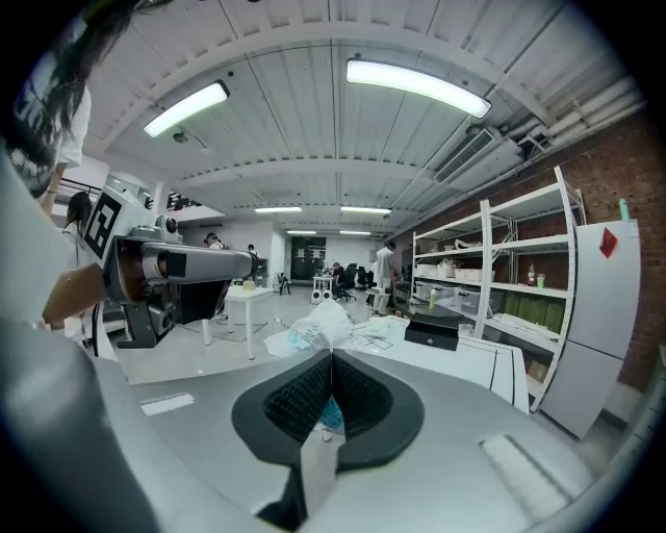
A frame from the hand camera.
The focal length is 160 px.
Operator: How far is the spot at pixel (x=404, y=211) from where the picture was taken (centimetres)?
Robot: 449.5 cm
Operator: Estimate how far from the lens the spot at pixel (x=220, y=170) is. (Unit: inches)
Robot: 96.4 in
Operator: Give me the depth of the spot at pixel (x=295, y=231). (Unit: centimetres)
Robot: 593.2 cm
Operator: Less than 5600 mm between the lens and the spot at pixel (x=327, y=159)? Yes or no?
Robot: yes
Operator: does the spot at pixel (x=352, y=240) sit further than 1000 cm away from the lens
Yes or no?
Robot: no
